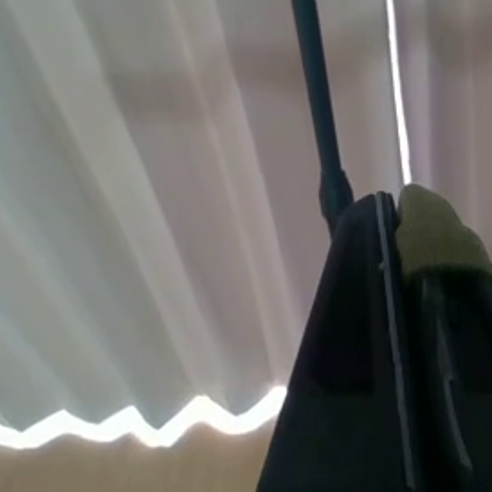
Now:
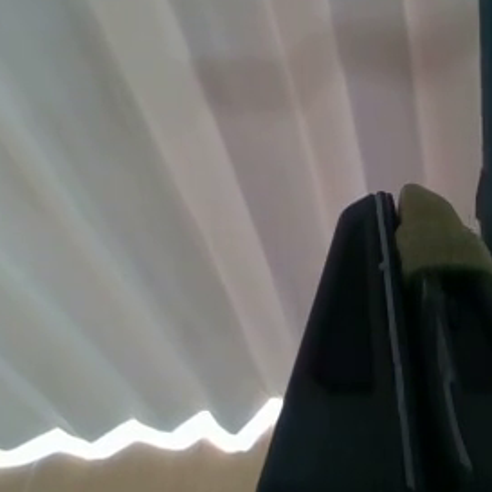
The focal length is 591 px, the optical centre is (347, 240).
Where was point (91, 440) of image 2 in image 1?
[21, 430]
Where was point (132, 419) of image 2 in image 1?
[62, 410]
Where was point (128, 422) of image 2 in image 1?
[59, 413]
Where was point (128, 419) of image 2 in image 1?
[59, 410]
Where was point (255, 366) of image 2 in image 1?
[180, 364]
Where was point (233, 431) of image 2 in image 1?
[156, 426]
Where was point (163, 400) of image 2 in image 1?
[92, 394]
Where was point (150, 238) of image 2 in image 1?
[73, 234]
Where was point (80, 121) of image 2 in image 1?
[4, 122]
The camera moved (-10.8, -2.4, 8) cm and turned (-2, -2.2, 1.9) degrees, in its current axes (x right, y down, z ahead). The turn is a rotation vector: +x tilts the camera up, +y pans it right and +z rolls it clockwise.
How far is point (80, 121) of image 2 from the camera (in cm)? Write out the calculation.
Same point in image 1: (4, 122)
Lens distortion: small
Without the rotation = (4, 122) rotated by (2, 2.2, -1.9) degrees = (27, 114)
Disparity in x = 27 - 80 = -53 px
Pixels from centre = 27 - 347 = -320 px
Depth = (focal length * move right - pixels from centre * move ahead) / disparity = (591 * (-10.8) - (-320) * 8) / (-53) = (-6382.8 - (-2560)) / (-53) = -3822.8 / (-53) = 72.1 cm
